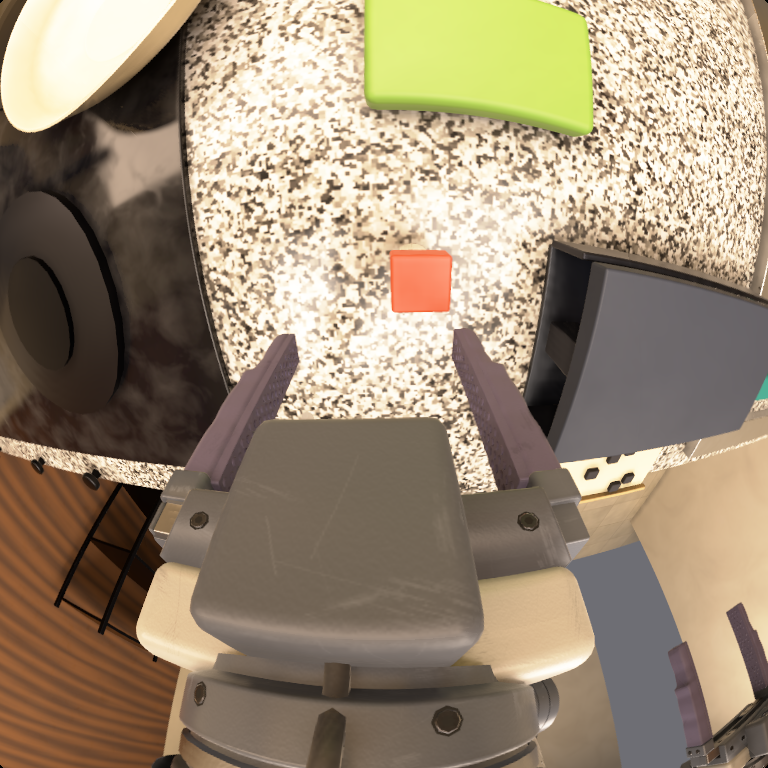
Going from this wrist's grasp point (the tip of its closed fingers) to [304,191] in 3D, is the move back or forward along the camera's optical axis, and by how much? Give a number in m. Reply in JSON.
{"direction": "forward", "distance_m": 0.034}

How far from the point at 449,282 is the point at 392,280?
32mm

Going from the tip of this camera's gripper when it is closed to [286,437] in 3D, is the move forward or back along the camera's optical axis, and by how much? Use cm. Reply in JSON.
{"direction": "back", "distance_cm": 12.0}

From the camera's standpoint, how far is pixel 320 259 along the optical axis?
9.04 inches

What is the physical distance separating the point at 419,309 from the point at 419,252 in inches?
1.29

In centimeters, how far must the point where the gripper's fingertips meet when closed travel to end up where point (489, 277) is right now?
12.8

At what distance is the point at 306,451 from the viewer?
45mm

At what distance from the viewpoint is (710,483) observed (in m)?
1.333

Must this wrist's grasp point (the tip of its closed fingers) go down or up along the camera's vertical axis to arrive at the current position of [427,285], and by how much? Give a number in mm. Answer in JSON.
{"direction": "up", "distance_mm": 34}

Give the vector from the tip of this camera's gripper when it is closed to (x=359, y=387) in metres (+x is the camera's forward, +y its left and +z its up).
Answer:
(0.124, 0.017, -0.024)

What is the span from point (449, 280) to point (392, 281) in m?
0.032

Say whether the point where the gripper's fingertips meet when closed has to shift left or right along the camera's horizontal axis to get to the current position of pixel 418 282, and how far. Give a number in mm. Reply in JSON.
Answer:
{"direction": "right", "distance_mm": 24}

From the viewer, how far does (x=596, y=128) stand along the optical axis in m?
0.161

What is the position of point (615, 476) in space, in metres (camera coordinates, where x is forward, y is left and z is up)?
(0.357, -0.318, -0.127)

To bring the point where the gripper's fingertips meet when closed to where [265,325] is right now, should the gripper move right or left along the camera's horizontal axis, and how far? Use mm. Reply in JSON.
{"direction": "left", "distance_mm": 94}

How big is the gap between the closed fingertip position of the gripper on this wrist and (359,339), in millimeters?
101

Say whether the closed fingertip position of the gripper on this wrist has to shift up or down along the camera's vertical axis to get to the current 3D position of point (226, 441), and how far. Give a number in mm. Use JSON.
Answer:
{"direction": "down", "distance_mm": 38}

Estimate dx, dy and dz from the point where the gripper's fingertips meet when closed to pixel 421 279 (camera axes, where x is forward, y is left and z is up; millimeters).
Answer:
(5, -26, 37)

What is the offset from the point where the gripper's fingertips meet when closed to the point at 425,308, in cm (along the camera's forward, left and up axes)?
(1.4, -2.9, 2.3)

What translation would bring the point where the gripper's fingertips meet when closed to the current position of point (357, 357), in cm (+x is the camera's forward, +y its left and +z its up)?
(10.8, 1.7, 0.2)
